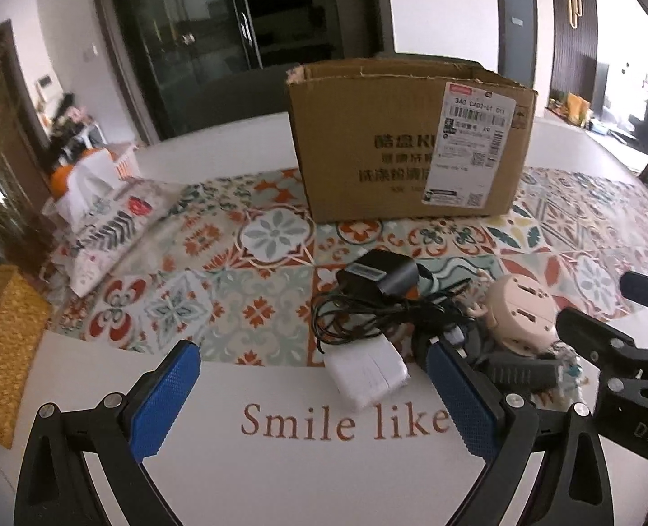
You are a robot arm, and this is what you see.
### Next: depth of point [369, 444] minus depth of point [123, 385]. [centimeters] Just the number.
-3.8

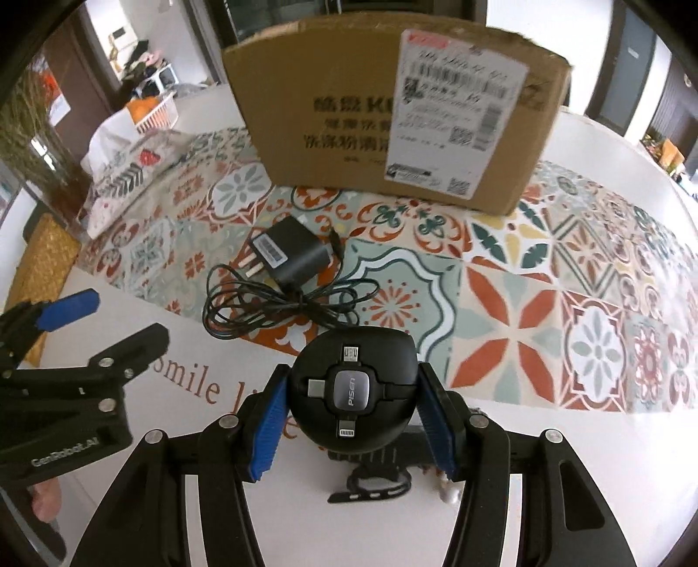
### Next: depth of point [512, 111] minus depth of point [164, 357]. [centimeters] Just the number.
-7.2

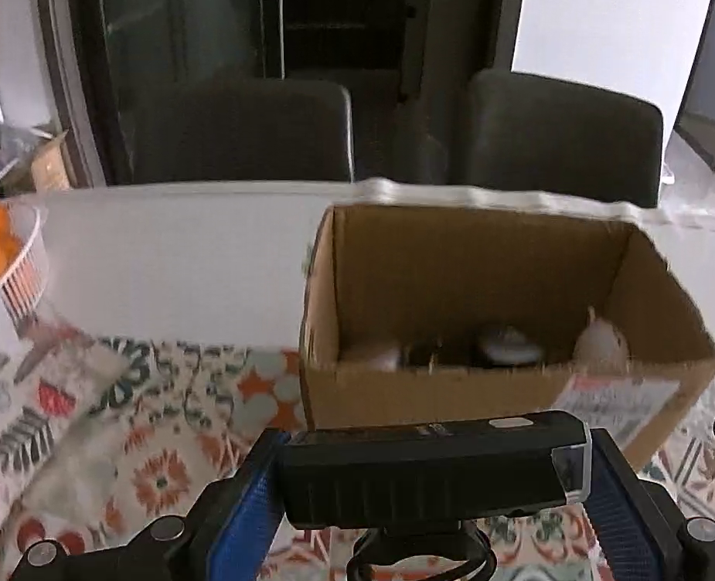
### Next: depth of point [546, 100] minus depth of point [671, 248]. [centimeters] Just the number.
17.9

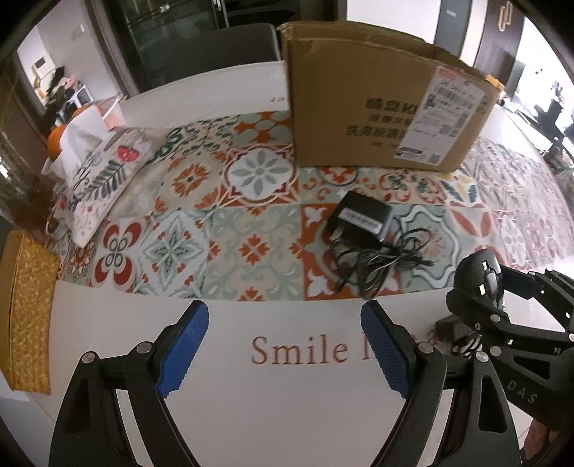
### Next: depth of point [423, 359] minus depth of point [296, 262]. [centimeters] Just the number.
-14.2

